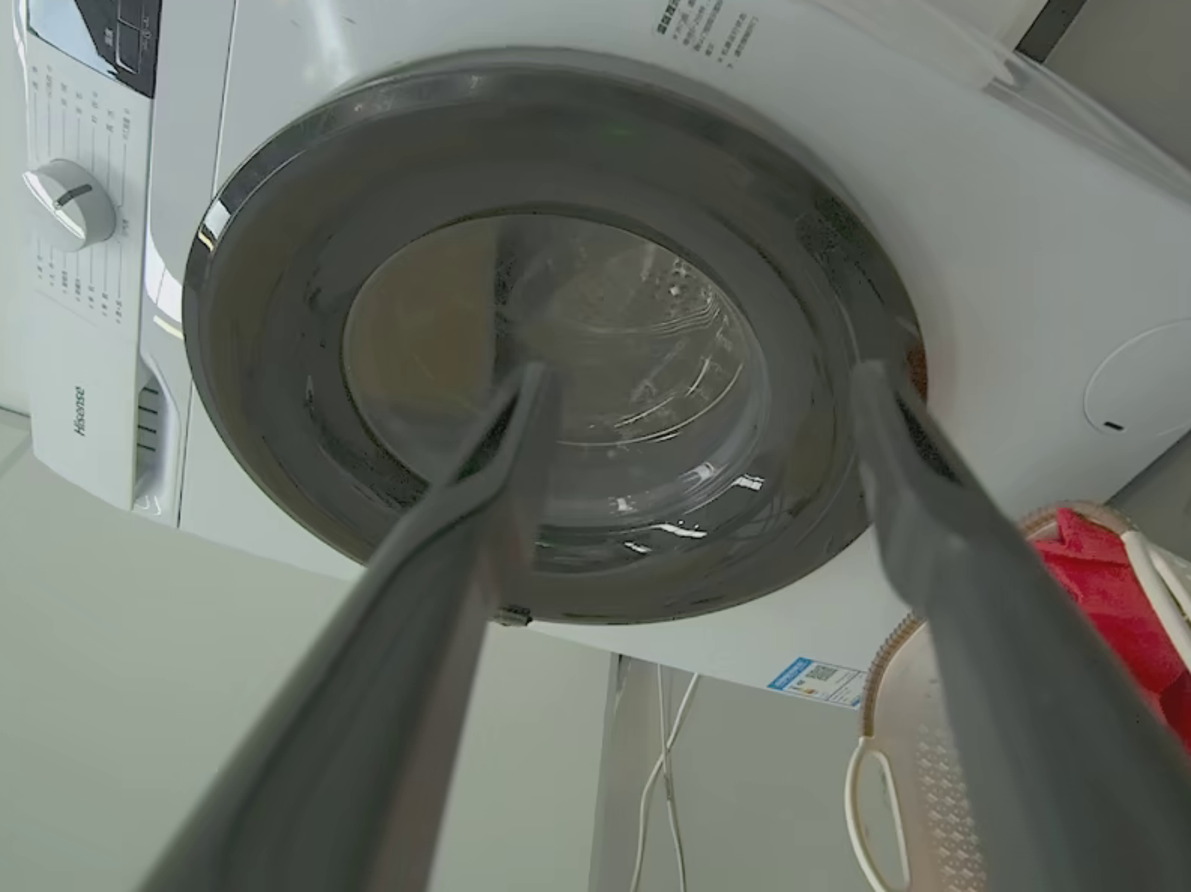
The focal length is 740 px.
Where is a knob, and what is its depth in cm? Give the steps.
Position in the image: (74, 213)
Opposite edges: (52, 161), (87, 245)
Span in pixels = √((87 − 52)² + (245 − 161)²) = 91 px
Real span ≈ 5.3 cm
Distance = focal length × real span ÷ span in pixels = 740 × 5.3 ÷ 91 = 43.1 cm
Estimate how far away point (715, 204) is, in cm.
40.5
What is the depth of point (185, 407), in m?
0.551
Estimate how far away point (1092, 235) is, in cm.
46.2
